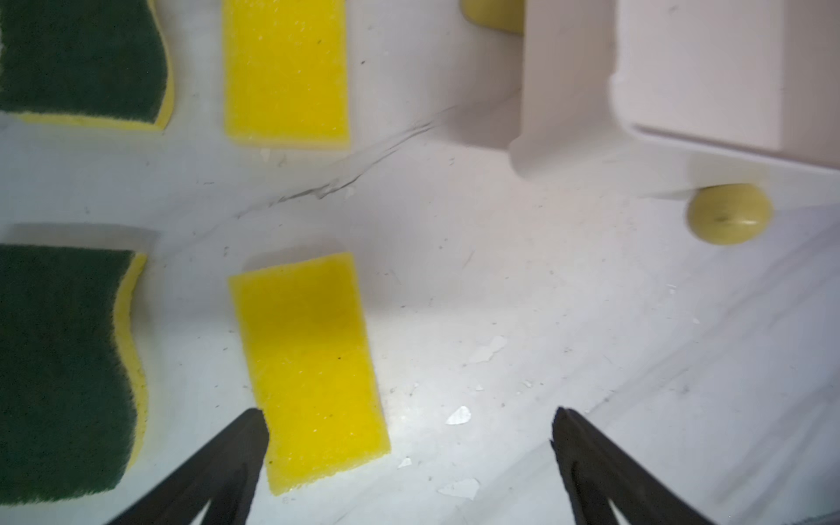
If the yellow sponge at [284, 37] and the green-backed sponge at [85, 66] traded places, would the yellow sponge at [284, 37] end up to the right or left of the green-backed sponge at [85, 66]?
left
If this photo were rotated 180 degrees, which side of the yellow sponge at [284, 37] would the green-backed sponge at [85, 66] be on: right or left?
right
